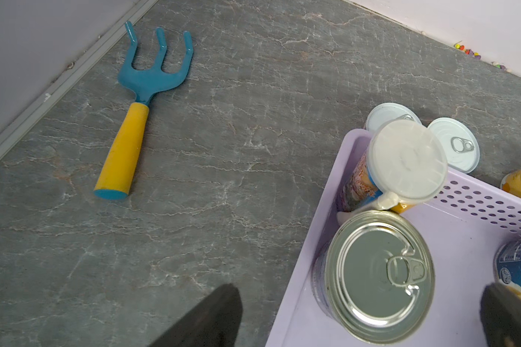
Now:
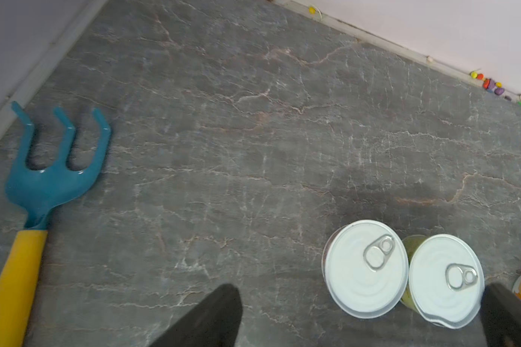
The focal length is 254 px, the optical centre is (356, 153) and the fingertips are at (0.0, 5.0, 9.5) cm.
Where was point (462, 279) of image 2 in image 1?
[463, 147]
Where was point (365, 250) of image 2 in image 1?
[392, 122]
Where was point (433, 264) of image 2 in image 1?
[441, 136]
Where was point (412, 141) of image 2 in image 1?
[415, 80]
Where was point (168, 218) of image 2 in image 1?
[237, 112]
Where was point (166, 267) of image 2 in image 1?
[237, 144]
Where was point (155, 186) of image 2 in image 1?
[226, 91]
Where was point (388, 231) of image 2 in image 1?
[408, 113]
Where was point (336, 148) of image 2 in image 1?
[360, 79]
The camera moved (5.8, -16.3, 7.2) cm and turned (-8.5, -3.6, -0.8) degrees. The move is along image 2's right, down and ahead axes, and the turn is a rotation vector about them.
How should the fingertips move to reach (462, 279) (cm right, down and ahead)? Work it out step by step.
Same point in image 1: (463, 147)
Lens distortion: small
With the camera's turn undone = (463, 147) rotated by (8.5, 3.6, 0.8) degrees = (484, 110)
Shift in y = 110 - 279 = -169 px
Pixels from centre = 110 - 153 = -43 px
Depth = (focal length * move down - pixels from centre * move ahead) / shift = (254 * (-16.3) - (-43) * 7.2) / (-169) = (-4140.2 - (-309.6)) / (-169) = -3830.6 / (-169) = 22.7 cm
Right of the camera ≈ 9.4 cm
Down from the camera ≈ 10.6 cm
From the fingertips = (right, down, depth) - fingertips = (9.4, 10.6, 22.7) - (0.0, 5.0, 9.5) = (9.4, 5.6, 13.2) cm
Between the fingers? no
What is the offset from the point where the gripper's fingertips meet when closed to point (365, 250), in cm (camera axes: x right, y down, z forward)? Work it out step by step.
Same point in image 1: (392, 122)
Lens distortion: small
With the camera's turn undone = (392, 122) rotated by (8.5, 3.6, 0.8) degrees = (411, 83)
Shift in y = 83 - 250 = -167 px
Pixels from centre = 83 - 153 = -70 px
Depth = (focal length * move down - pixels from centre * move ahead) / shift = (254 * (-16.3) - (-70) * 7.2) / (-167) = (-4140.2 - (-504)) / (-167) = -3636.2 / (-167) = 21.8 cm
Right of the camera ≈ 0.7 cm
Down from the camera ≈ 7.9 cm
From the fingertips = (right, down, depth) - fingertips = (0.7, 7.9, 21.8) - (0.0, 5.0, 9.5) = (0.7, 2.9, 12.3) cm
Between the fingers? no
